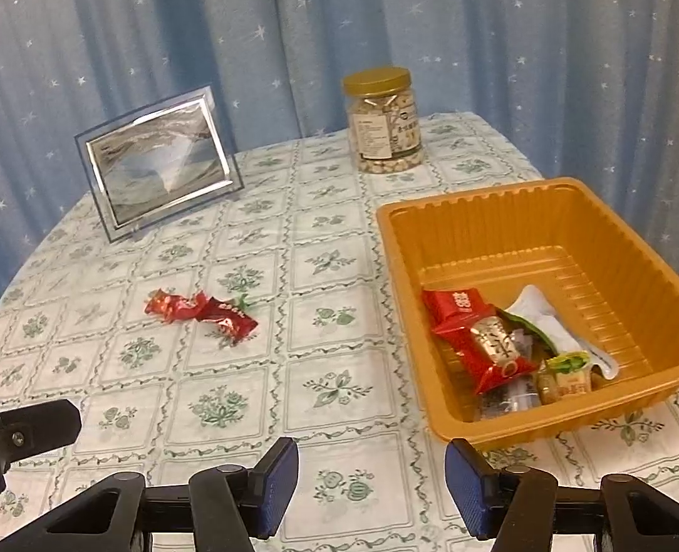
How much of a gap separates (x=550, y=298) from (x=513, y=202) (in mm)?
105

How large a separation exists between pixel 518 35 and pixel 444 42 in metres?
0.188

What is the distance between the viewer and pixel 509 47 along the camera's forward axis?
0.848 m

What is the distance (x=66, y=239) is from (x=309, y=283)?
51.8 cm

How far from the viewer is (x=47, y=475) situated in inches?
12.90

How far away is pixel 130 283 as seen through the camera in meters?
0.545

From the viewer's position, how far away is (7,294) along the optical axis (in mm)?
615

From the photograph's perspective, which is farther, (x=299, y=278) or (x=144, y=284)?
(x=144, y=284)

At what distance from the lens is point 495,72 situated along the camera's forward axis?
0.881m

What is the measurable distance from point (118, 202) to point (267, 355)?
0.394 m

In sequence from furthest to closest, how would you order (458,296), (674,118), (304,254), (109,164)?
(674,118) > (109,164) > (304,254) > (458,296)

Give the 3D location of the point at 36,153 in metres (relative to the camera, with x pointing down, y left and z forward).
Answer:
(-0.295, 0.676, 0.865)

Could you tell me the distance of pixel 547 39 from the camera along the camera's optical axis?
826mm

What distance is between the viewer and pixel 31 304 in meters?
0.568

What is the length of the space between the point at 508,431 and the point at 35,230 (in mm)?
1136

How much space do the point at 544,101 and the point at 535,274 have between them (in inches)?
26.60

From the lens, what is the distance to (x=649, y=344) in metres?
0.307

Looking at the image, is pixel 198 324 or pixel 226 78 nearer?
pixel 198 324

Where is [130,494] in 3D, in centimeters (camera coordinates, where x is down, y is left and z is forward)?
(4.0, 4.1, 7.6)

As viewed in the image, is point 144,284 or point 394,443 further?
point 144,284

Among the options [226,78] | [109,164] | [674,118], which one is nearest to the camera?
[109,164]

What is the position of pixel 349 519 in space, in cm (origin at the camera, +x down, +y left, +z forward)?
(15.0, -0.4, 26.2)

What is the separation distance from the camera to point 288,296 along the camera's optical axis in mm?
465
